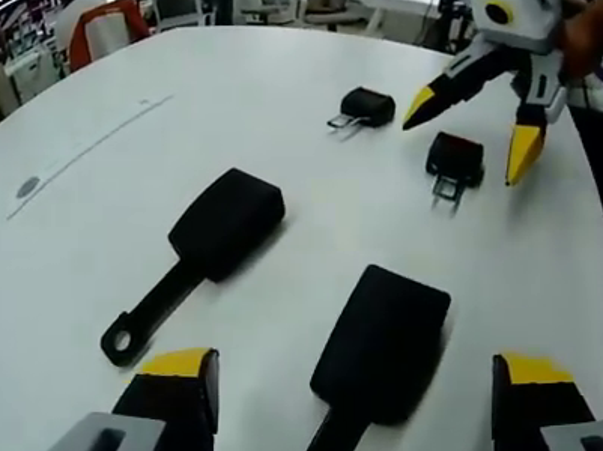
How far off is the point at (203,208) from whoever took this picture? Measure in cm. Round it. The point at (203,208) is at a depth of 21 cm.
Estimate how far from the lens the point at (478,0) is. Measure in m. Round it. The distance between the lens and the point at (478,0) is 0.19 m.
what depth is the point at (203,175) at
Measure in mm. The point at (203,175) has a depth from the camera of 287 mm.
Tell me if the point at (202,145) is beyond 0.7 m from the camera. no
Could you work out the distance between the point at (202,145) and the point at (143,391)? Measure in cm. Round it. The point at (143,391) lies at a distance from the point at (202,145) of about 29 cm.
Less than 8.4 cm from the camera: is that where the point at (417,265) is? no
